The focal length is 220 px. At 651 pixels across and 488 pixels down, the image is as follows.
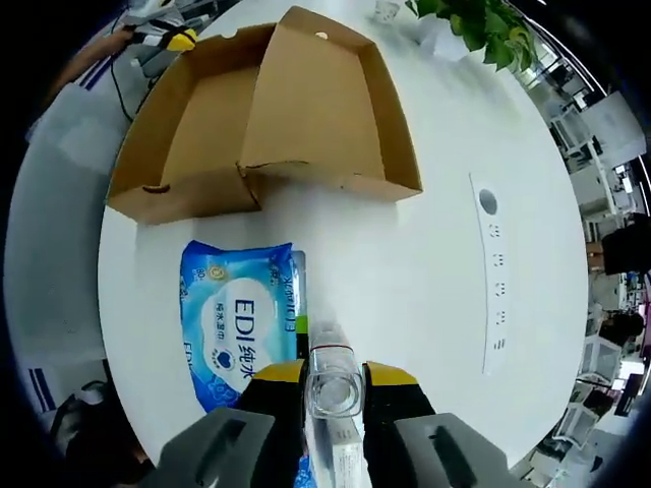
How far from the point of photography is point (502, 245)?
0.25 m

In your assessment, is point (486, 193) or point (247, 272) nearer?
point (247, 272)

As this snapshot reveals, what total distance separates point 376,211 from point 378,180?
0.07 metres

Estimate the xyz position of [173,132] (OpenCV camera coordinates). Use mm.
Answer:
(-230, -184, 201)

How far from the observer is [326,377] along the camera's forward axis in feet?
0.28

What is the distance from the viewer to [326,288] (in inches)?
8.39

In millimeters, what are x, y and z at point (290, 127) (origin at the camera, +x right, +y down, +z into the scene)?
(-37, -111, 152)

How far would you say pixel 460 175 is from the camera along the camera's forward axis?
253 millimetres

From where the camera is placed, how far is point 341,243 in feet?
0.72

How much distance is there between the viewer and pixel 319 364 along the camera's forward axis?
9.8 centimetres

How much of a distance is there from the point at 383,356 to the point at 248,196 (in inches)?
8.22

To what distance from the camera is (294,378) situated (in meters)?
0.08

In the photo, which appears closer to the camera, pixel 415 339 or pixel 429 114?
pixel 415 339

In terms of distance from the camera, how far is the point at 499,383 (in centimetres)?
23.0

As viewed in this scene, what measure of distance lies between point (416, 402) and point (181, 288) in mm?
201

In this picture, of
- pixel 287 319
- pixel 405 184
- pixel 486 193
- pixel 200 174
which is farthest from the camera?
pixel 486 193

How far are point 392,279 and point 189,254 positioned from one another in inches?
7.80

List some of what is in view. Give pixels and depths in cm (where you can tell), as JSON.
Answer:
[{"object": "counter", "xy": [448, 285], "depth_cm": 23.1}, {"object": "clear bottle", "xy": [334, 391]}, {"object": "blue wipes pack", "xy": [236, 327], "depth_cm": 16.6}, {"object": "open box", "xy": [254, 122], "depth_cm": 13.0}]
